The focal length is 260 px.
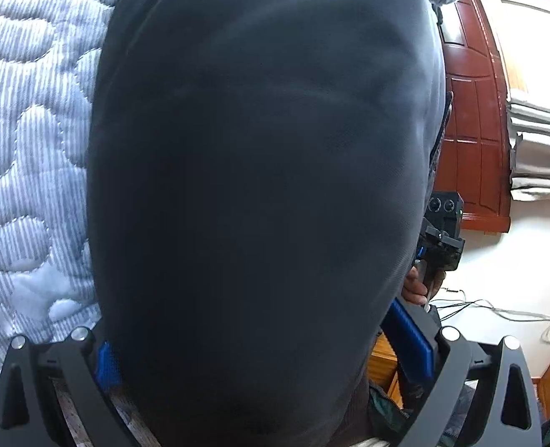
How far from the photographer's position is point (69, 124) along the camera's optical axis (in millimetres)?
80

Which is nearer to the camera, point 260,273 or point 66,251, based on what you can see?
point 260,273

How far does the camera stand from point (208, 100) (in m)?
0.048

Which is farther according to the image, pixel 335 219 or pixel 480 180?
pixel 480 180

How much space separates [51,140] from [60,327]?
0.288 ft

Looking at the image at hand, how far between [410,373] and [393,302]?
0.030 m

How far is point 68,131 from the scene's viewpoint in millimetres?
81

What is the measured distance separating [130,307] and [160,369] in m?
0.021

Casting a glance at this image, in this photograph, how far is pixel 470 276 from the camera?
1.055 metres

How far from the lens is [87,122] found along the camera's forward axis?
0.285 ft

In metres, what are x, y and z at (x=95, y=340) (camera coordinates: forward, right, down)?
(0.063, -0.059, 0.040)

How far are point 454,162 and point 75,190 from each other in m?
1.414

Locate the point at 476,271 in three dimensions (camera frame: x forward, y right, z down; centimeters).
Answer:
(103.4, 108.1, 27.2)

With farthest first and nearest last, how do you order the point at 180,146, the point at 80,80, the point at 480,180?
the point at 480,180 → the point at 80,80 → the point at 180,146

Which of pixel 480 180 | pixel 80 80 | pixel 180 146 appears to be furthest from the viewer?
pixel 480 180

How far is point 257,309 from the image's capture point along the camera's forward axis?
57 mm

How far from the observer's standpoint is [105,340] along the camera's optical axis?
66 mm

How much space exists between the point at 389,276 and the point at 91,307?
132 mm

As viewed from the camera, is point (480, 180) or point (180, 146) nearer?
point (180, 146)

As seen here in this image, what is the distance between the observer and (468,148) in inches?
38.48

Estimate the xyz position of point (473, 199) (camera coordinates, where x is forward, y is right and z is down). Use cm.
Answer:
(102.3, 102.5, -10.5)

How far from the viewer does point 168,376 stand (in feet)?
0.203

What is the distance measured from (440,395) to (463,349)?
0.023 meters
